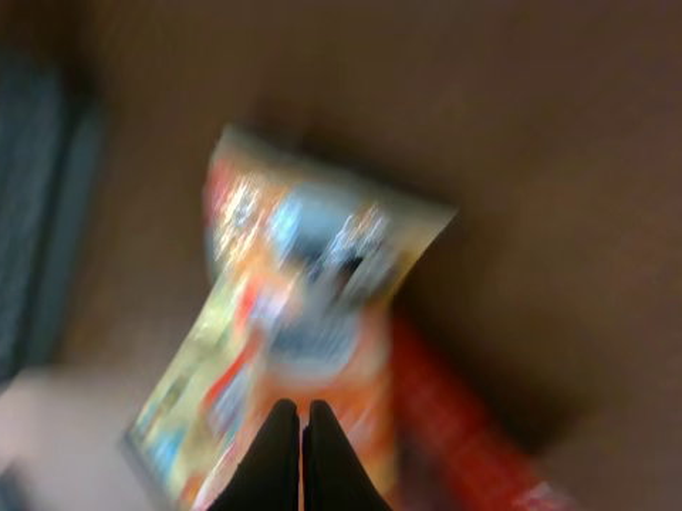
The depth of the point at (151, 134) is 14.6 inches.
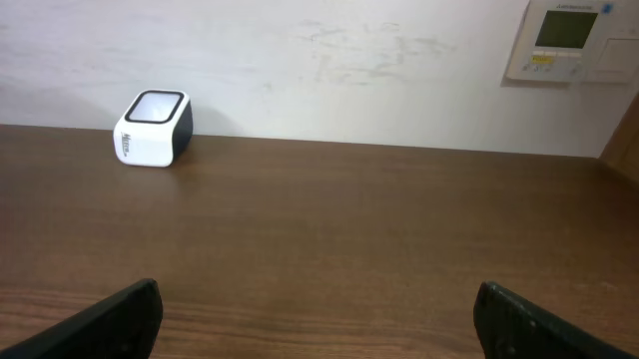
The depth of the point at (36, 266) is 12.5 inches.
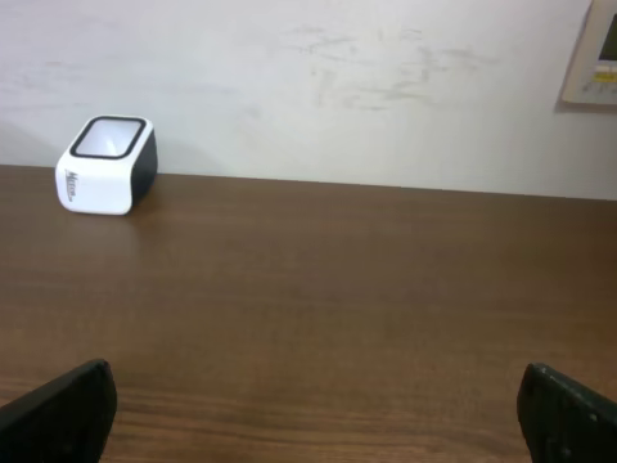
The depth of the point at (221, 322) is 14.2 inches.
